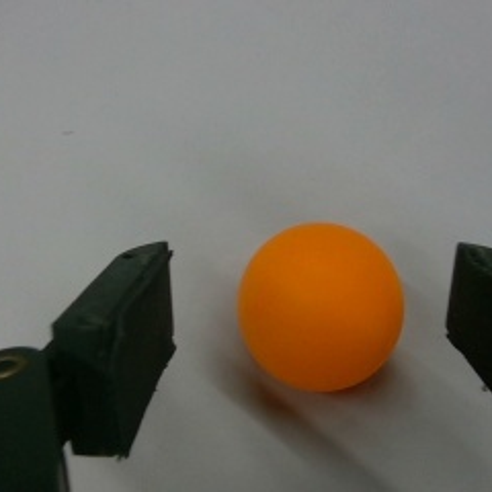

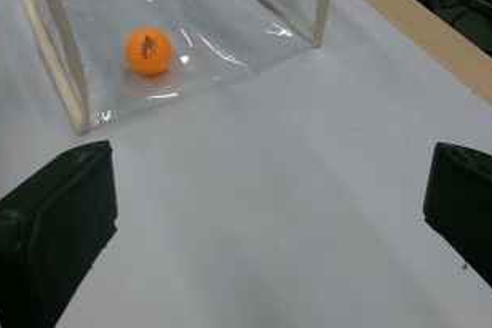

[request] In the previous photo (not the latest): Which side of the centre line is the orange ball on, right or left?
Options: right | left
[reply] right
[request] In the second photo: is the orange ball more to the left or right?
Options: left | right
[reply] left
